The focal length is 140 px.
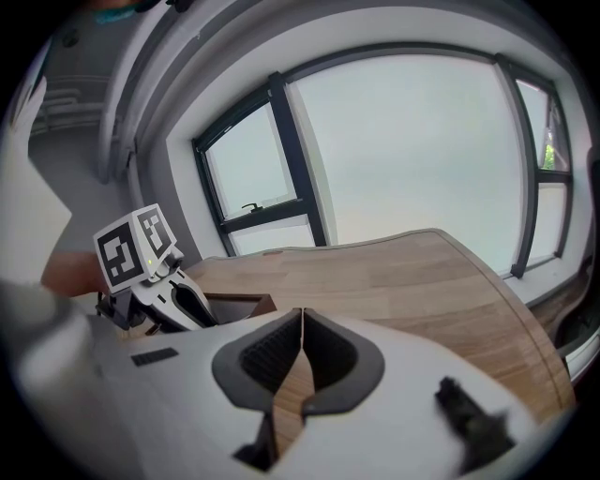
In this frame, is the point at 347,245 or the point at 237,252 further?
the point at 237,252

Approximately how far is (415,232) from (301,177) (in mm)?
649

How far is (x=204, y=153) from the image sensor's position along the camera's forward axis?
3.321ft

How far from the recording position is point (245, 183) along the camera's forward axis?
3.415 ft

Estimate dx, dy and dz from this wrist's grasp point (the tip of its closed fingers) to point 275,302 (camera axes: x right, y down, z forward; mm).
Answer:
(-58, 94, 205)

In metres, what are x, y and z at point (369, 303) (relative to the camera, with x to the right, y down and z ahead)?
(0.122, 0.117, 0.232)

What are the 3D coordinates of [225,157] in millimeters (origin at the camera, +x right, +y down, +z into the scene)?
(-649, -684, 1004)

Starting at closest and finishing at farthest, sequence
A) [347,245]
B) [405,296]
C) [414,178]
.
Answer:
[405,296] → [347,245] → [414,178]

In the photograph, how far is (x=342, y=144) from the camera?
2.385ft

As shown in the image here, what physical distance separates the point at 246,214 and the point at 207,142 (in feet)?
2.405

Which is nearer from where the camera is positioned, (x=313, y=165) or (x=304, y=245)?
(x=313, y=165)

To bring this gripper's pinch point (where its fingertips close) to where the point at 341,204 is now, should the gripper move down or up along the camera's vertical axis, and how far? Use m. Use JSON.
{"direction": "up", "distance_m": 0.274}

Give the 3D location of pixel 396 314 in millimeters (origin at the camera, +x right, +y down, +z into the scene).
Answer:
(150, 121, 189)

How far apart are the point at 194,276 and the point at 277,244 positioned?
636mm

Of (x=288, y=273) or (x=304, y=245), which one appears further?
(x=304, y=245)

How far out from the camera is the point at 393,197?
0.737 metres

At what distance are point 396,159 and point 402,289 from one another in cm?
76.5

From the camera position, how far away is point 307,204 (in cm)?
85.3

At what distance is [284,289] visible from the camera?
0.354m

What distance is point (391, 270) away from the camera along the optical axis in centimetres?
29.5

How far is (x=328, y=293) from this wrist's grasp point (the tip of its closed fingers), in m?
0.207

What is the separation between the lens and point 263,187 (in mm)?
1004

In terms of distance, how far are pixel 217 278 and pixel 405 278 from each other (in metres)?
0.644

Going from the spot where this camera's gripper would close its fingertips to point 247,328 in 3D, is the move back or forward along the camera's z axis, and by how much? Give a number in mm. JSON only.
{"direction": "back", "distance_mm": 34}

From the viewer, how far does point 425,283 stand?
219 millimetres

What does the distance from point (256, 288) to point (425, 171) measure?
1013 millimetres

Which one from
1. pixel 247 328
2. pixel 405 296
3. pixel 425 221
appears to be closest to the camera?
pixel 247 328
